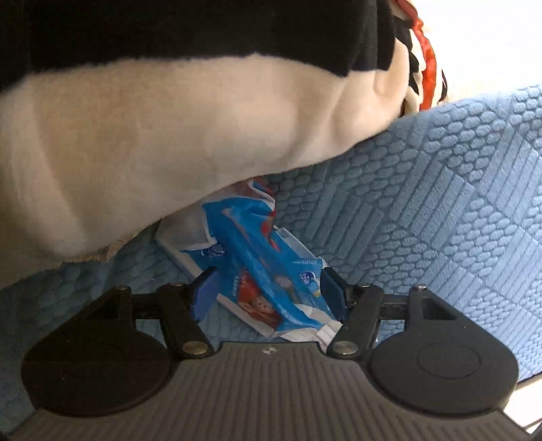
Prompt: What's the z-distance of the wipes pack at (267, 267) from the camera, in centimetres?
Response: 16.4 cm

Prompt: Please tell me the depth of the surface at (208, 249) as seen from the camera. Answer in centimetres.
Response: 16.0 cm

Prompt: If I drew a straight line from the blanket at (169, 135) to the wipes pack at (267, 267), how long would it be, in centimetres?
Response: 12.8 cm

Prompt: I want to know how far the blanket at (169, 135) is from the camera. Answer in centimetres.
Response: 4.9 cm

Prompt: Tell which is farther away: the surface at (288, 100) or the surface at (470, 116).
Response: the surface at (470, 116)

Prompt: The surface at (391, 243) — depth, in centimetres?
Response: 20.3 cm

Prompt: Find the depth of the surface at (416, 129). Answer in centimetres.
Response: 15.7 cm

